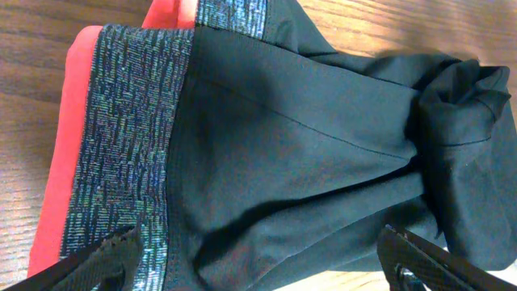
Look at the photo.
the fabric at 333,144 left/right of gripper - Right
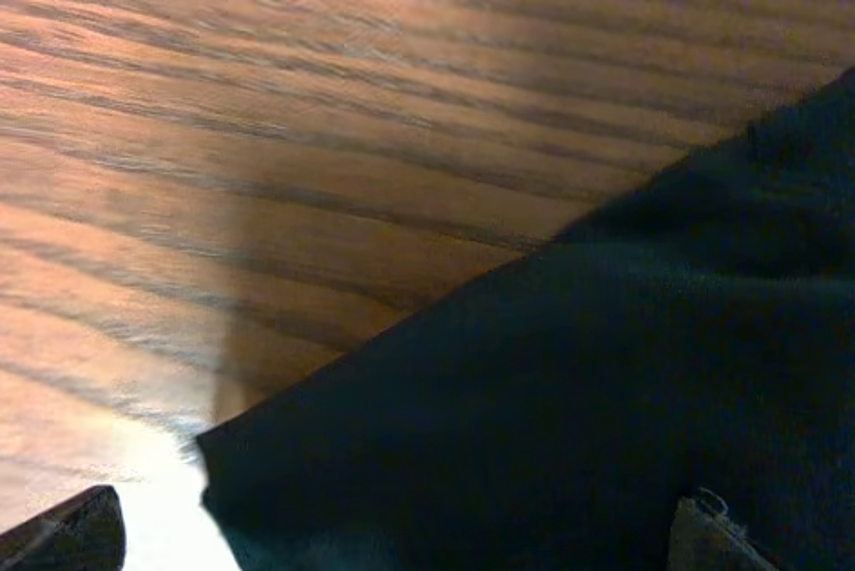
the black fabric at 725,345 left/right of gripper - Right
